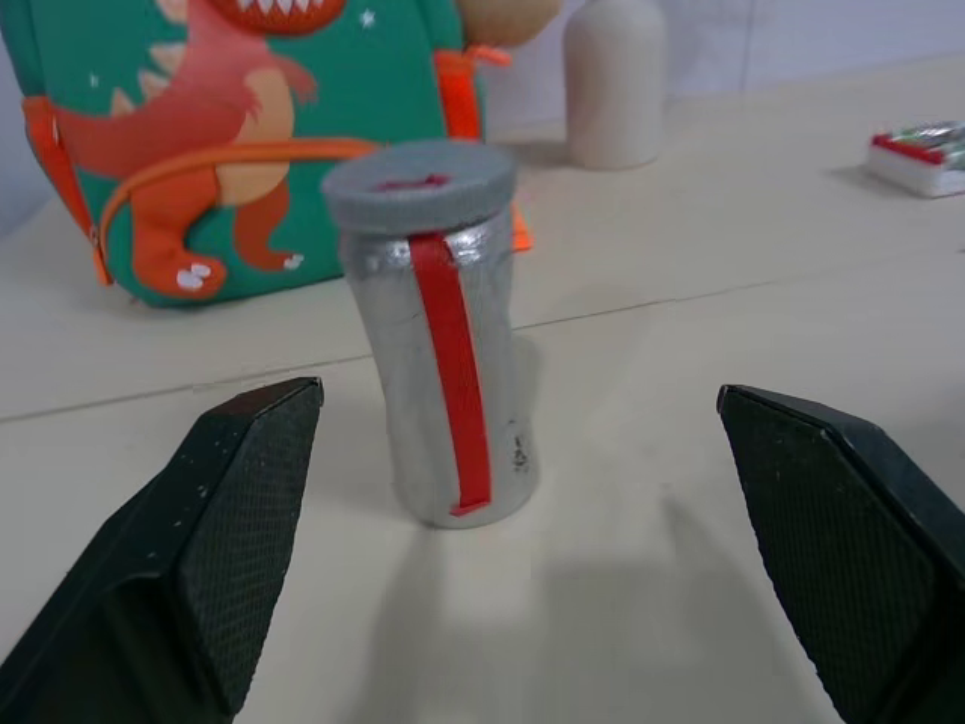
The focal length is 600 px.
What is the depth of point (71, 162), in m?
0.30
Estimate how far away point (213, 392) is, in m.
0.27
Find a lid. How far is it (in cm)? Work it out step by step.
Location: (416, 187)
Edges: (325, 198), (515, 175)
Apparent size = √((515 − 325)² + (198 − 175)²) = 191 px
Actual size ≈ 4.6 cm
Distance from the camera = focal length × actual size ÷ apparent size = 600 × 4.6 ÷ 191 = 14.5 cm
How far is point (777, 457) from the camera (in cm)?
8.4
